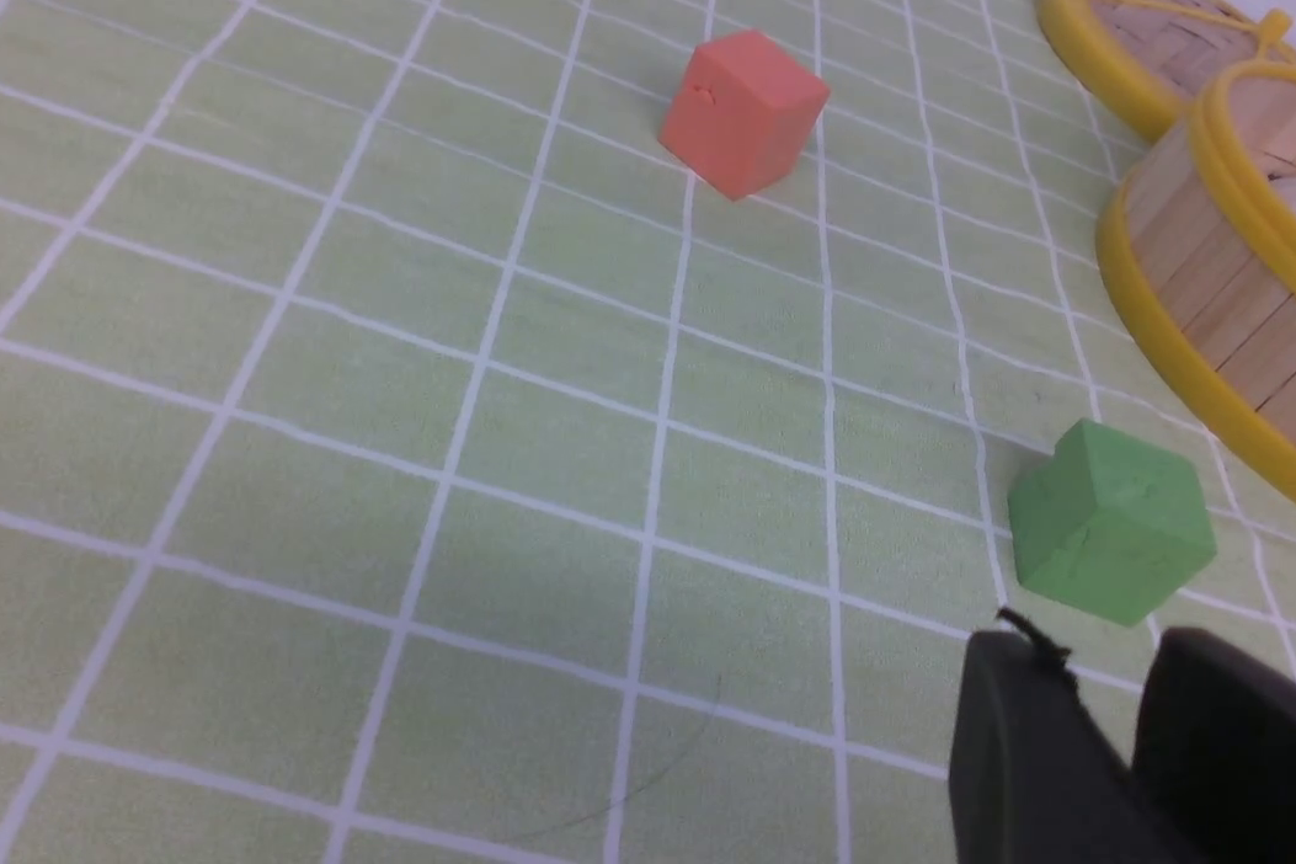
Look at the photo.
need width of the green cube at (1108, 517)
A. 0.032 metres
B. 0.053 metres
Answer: B.
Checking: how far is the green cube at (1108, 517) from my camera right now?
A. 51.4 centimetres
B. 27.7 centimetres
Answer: B.
